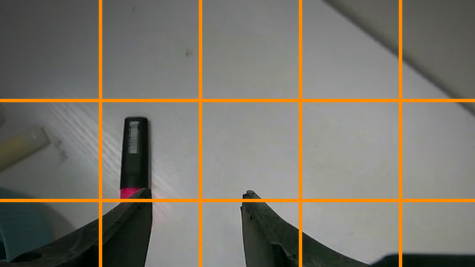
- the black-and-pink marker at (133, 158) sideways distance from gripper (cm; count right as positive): -6.9
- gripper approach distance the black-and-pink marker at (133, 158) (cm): 12.7
